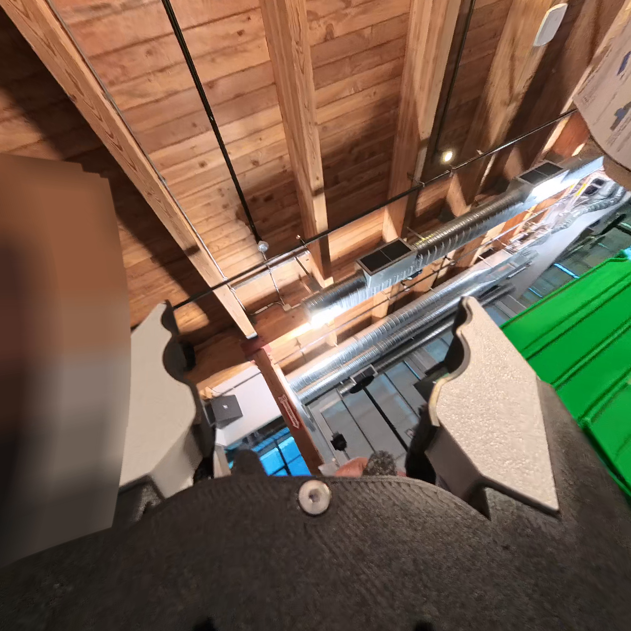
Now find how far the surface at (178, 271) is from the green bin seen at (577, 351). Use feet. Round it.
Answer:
That's roughly 10 ft.
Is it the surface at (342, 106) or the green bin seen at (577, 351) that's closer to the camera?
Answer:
The nearer one is the green bin seen at (577, 351).
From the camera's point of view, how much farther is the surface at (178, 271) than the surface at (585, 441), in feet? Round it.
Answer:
My estimate is 9 ft.
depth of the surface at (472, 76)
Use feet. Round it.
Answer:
Roughly 9 ft.
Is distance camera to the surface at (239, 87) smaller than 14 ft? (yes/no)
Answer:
Yes
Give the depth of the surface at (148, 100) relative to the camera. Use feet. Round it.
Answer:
That's 6 ft.
